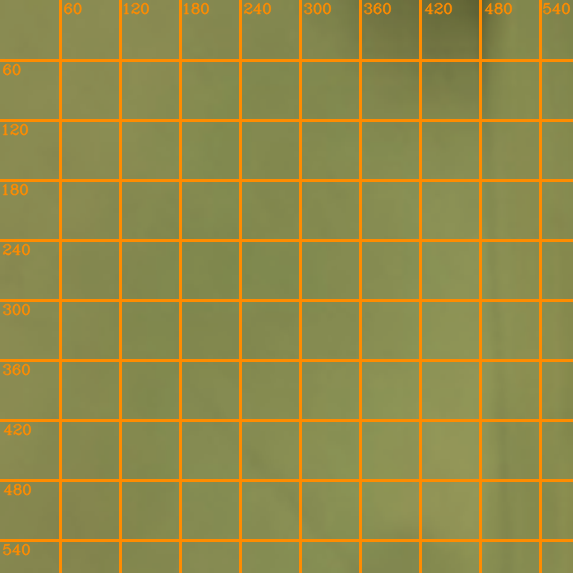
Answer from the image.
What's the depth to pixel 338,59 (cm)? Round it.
approximately 12 centimeters
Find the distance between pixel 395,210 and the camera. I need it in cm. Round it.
approximately 12 centimeters
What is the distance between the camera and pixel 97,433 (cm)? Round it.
approximately 13 centimeters
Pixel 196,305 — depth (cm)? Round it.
approximately 13 centimeters
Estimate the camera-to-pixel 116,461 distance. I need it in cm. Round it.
approximately 13 centimeters
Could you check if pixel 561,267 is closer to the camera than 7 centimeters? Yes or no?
no
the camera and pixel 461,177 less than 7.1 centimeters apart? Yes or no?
no
